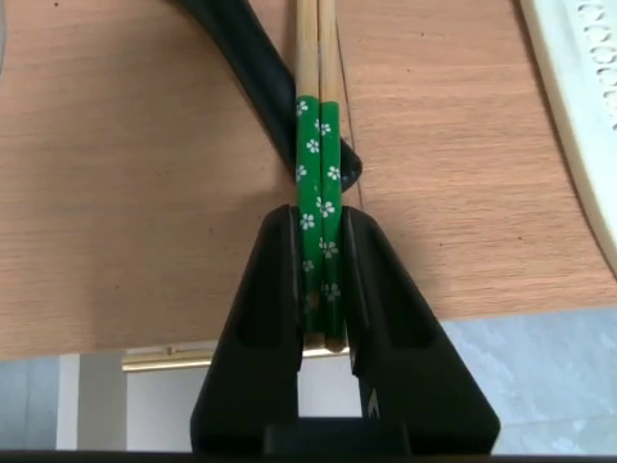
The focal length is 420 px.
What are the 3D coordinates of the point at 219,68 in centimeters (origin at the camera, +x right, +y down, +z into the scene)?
(-3.3, -6.0, 15.3)

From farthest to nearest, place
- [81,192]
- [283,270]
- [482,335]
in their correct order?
[482,335], [81,192], [283,270]

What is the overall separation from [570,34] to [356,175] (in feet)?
0.324

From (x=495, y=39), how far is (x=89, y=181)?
16.0cm

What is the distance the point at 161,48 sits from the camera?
15.3 cm

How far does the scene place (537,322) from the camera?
963mm

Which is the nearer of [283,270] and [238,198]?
[283,270]

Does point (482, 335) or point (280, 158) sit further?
point (482, 335)

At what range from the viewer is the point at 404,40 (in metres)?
0.161

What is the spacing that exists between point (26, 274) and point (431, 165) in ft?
0.469

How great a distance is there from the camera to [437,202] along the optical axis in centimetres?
15.0

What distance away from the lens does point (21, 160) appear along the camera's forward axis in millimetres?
140

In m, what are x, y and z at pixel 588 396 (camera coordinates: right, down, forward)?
(0.616, 0.366, 0.956)

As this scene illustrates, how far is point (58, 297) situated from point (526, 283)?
157 millimetres

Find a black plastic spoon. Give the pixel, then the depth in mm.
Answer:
(251, 64), 139 mm

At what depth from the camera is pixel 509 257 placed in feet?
0.488

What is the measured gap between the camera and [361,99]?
0.508ft

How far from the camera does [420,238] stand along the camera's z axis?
147mm
